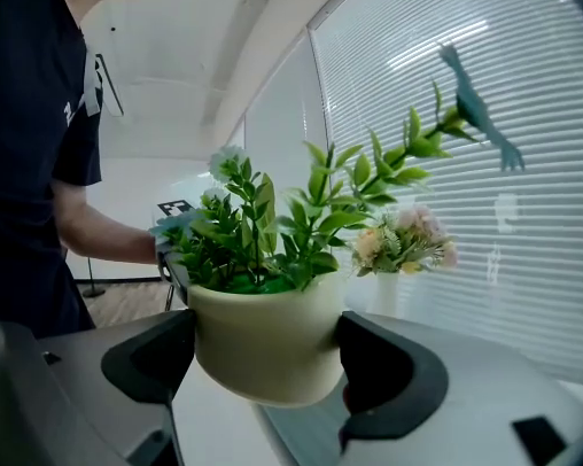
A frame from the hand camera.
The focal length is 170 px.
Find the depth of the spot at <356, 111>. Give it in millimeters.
572
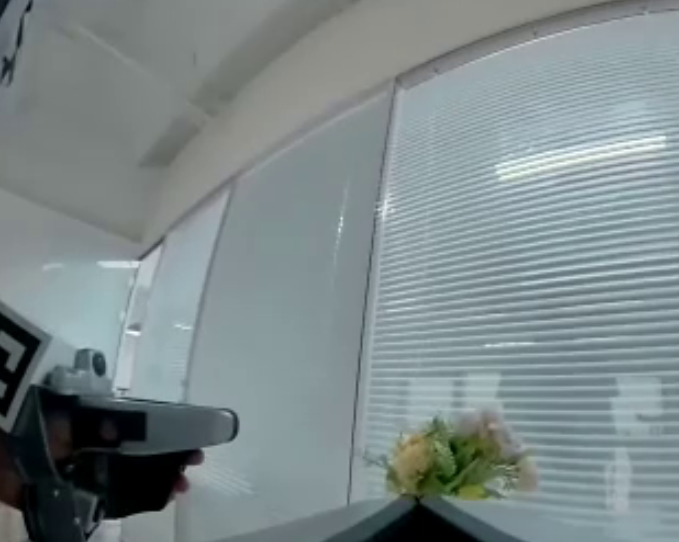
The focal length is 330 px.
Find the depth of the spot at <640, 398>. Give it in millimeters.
367
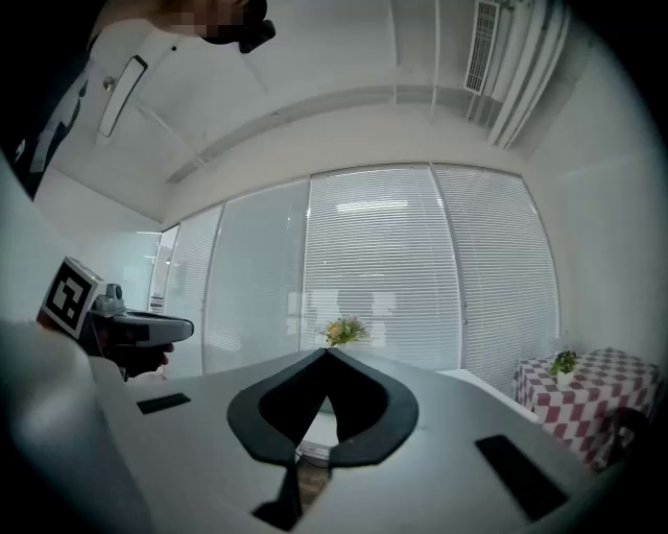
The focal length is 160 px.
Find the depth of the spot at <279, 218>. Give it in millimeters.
1253
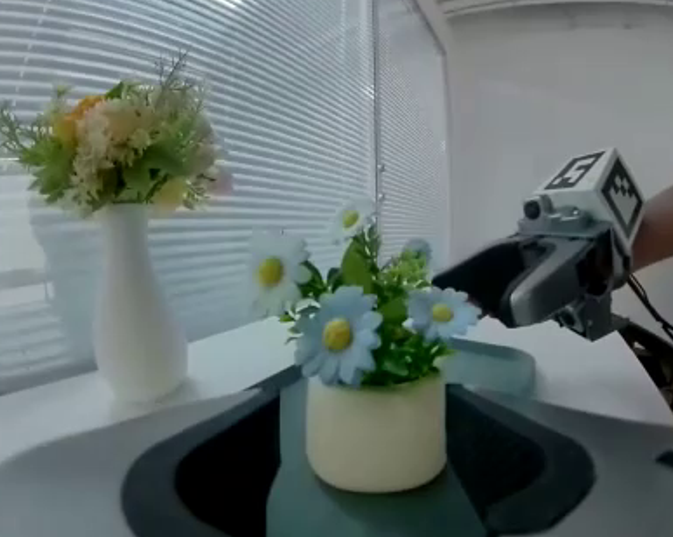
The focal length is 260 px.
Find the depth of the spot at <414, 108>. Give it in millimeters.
1080
